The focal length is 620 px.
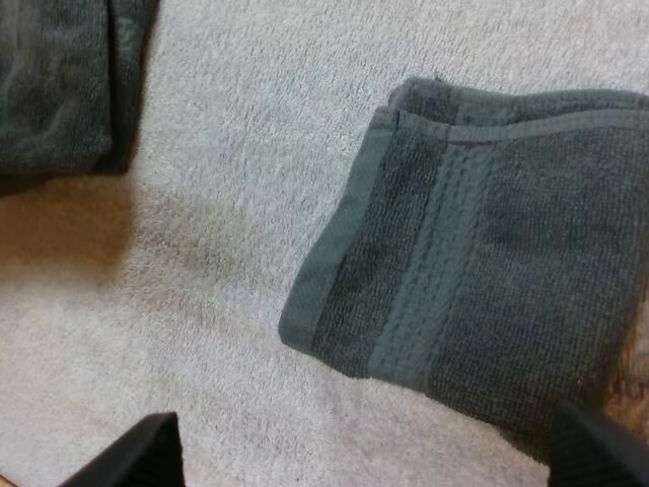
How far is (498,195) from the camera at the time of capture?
0.277 m

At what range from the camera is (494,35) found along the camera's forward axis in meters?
0.312

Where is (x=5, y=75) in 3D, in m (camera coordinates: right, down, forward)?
(-0.191, -0.104, 0.365)

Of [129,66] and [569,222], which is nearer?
[569,222]

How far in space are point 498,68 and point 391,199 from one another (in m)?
0.086

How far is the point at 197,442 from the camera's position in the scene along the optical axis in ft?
1.159

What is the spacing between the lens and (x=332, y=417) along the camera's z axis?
321mm

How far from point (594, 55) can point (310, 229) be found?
16.4 cm

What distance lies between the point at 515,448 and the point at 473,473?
23 mm

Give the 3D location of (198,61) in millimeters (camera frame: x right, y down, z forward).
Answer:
(-84, -121, 393)

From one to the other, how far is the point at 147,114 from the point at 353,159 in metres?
0.153

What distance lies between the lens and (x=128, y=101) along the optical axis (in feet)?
1.302

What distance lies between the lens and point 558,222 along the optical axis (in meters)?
0.263

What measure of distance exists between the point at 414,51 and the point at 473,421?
0.191 m

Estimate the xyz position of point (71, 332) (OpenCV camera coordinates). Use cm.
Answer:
(-16.9, 5.2, 40.5)

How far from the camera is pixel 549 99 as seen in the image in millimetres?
294

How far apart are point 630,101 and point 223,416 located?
0.259m

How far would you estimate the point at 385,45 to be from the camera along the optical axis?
33.8 centimetres

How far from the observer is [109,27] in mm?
391

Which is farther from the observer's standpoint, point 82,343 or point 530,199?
point 82,343
